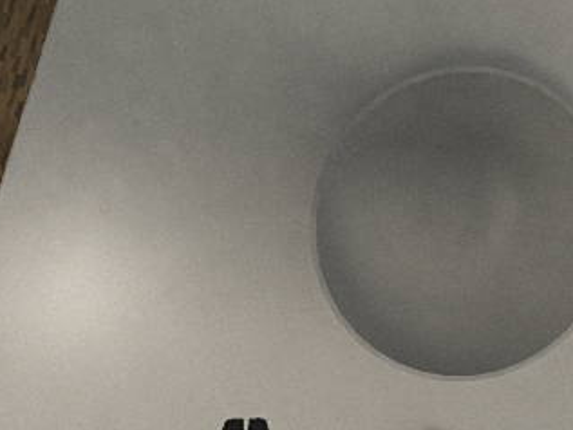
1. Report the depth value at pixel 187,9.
36 centimetres.
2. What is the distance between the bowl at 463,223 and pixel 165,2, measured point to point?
22 centimetres.
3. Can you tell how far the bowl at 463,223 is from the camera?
39 centimetres.
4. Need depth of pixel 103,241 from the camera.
37 centimetres.
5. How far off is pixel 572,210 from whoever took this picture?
36 centimetres.
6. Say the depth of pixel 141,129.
36 centimetres.
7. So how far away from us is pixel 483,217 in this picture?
39 centimetres.
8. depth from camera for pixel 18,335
37 centimetres.
